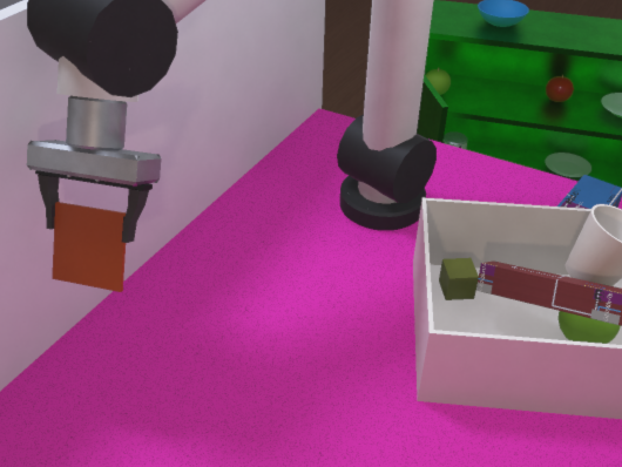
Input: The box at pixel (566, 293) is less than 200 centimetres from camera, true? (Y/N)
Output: Y
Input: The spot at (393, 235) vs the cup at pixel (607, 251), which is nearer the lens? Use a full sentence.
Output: For the spot at (393, 235) versus the cup at pixel (607, 251), closer to the camera is the cup at pixel (607, 251).
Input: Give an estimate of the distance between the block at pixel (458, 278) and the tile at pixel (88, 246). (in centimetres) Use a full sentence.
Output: The estimated distance from the tile at pixel (88, 246) to the block at pixel (458, 278) is 49.9 centimetres.
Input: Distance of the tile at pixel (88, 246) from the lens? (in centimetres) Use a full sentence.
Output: The depth of the tile at pixel (88, 246) is 77.7 centimetres.
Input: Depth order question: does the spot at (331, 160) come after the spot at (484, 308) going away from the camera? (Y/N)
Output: Y
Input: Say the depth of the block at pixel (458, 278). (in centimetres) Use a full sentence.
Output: The block at pixel (458, 278) appears at a camera distance of 100.2 centimetres.
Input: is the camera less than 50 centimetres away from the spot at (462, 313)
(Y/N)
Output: N
